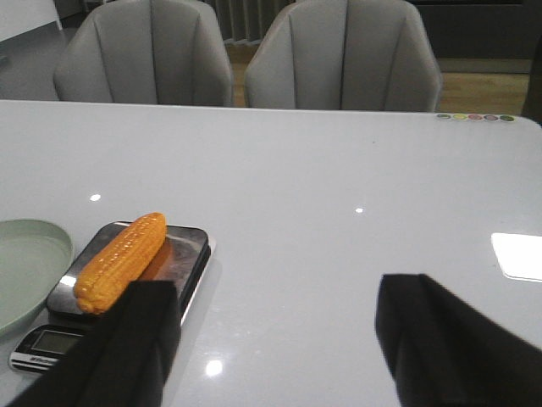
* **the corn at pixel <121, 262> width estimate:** 43 mm
